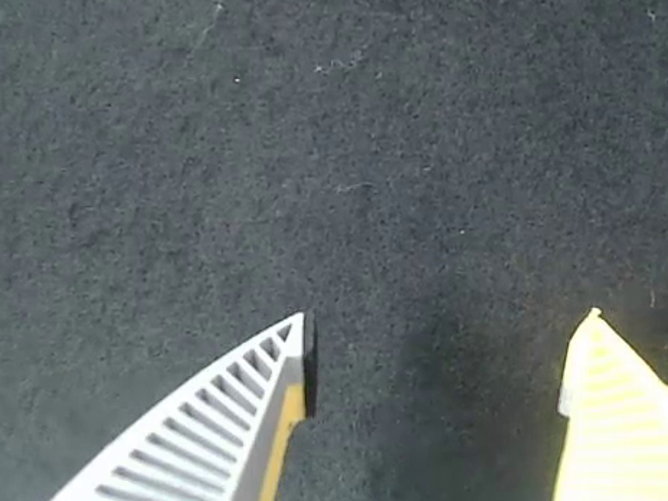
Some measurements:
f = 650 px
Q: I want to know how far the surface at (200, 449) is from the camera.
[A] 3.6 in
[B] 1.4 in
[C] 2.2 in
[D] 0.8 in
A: A
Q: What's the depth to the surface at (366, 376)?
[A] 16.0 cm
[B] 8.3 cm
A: A
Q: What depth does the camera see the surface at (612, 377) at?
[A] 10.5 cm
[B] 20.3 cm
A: A
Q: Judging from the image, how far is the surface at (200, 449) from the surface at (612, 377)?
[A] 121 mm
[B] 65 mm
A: B
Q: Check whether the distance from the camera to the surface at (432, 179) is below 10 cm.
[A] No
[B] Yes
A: A
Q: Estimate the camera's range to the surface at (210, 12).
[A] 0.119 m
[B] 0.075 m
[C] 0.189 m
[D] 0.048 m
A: C
